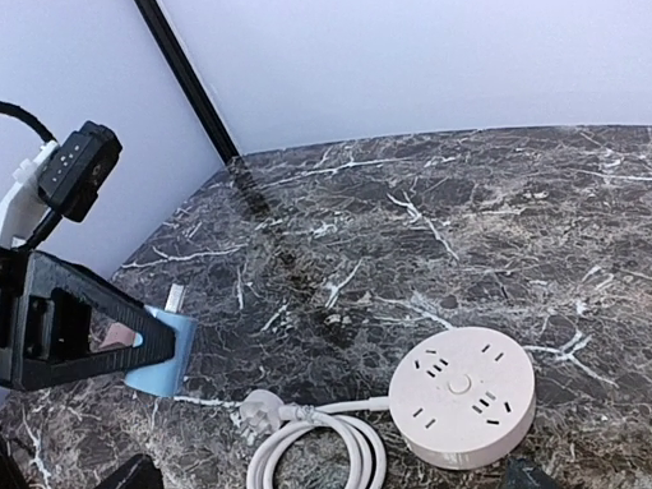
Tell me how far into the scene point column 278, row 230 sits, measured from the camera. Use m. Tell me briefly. Seen from the camera, point column 278, row 230 lies at a depth of 0.589 m.
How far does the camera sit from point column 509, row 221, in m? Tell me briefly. The depth of point column 509, row 221 is 0.420 m.
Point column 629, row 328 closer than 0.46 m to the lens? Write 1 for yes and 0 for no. 1
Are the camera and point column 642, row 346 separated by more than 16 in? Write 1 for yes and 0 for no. 0
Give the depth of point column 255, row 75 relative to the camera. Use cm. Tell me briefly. Measured from the camera, point column 255, row 75 is 79.3 cm away.
